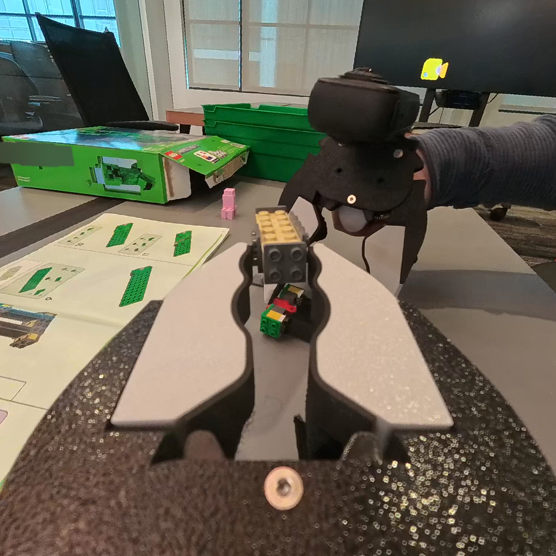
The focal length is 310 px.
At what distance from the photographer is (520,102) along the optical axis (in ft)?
10.641

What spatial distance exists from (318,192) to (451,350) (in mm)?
178

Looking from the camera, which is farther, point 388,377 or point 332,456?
point 332,456

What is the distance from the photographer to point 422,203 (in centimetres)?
21.2

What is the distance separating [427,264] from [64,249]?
1.333 ft

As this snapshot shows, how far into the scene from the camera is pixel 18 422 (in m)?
0.170

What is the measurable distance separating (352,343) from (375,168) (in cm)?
17.3

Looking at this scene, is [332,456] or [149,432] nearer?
[149,432]

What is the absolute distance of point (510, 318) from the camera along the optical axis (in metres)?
0.285

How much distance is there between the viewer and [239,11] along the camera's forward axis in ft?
11.684

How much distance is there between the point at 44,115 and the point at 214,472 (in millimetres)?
3826

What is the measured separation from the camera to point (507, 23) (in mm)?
2127

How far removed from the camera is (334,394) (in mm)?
69

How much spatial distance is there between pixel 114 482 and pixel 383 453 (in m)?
0.051

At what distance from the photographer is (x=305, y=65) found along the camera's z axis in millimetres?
3688

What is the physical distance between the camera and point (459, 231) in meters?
0.462

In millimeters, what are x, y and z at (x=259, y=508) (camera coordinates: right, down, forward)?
(-3, 35, 49)

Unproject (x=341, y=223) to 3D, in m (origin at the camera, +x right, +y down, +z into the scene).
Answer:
(0.051, -0.044, 0.251)

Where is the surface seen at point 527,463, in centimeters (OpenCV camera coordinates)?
(4.5, 3.3, 5.7)

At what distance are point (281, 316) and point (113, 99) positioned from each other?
146.7 centimetres
